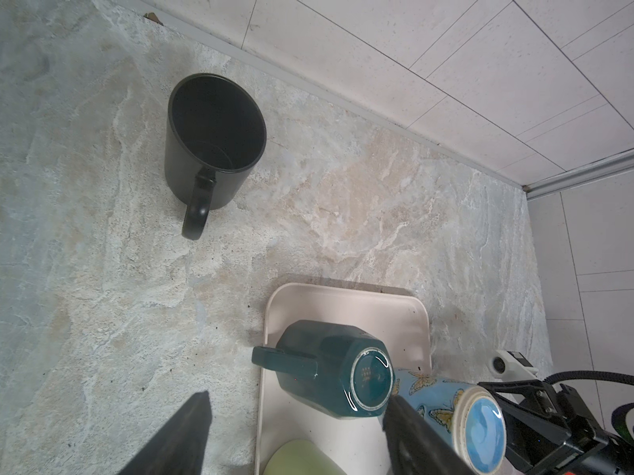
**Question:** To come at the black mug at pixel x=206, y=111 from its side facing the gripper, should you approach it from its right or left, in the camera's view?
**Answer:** Right

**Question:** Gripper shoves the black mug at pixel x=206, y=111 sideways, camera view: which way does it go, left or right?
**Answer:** Left

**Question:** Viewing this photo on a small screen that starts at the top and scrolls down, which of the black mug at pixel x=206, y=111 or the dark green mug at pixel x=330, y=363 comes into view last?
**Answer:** The dark green mug

